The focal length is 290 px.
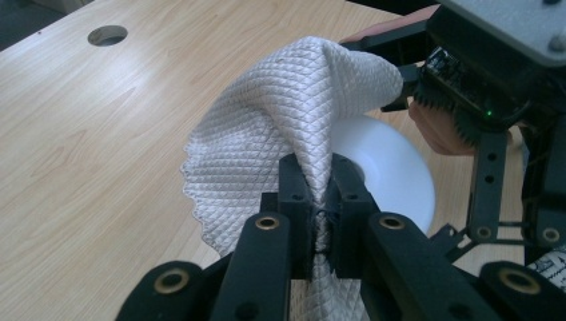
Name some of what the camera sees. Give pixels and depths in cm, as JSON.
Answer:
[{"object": "white quilted cloth", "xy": [279, 126], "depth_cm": 10.3}]

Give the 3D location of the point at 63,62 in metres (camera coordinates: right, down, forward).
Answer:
(-0.263, -0.117, 0.344)

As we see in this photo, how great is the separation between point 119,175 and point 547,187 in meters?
0.289

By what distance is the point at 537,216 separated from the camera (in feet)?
0.374

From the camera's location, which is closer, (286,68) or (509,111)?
(286,68)

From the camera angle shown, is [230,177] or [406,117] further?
[406,117]

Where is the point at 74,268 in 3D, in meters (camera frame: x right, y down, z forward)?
(-0.153, 0.080, 0.211)

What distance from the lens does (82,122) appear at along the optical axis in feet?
0.958

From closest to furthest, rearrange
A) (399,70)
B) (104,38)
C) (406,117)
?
1. (399,70)
2. (406,117)
3. (104,38)

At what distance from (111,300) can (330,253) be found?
189 millimetres

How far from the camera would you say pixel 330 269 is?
0.086m

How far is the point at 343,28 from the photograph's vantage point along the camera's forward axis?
0.409 metres

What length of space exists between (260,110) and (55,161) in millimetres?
246

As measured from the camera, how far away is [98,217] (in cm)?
23.4

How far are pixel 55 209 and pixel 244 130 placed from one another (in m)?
0.206

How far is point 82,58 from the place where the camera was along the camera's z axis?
0.350 metres

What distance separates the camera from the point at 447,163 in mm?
281

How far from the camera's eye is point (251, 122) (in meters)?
0.130
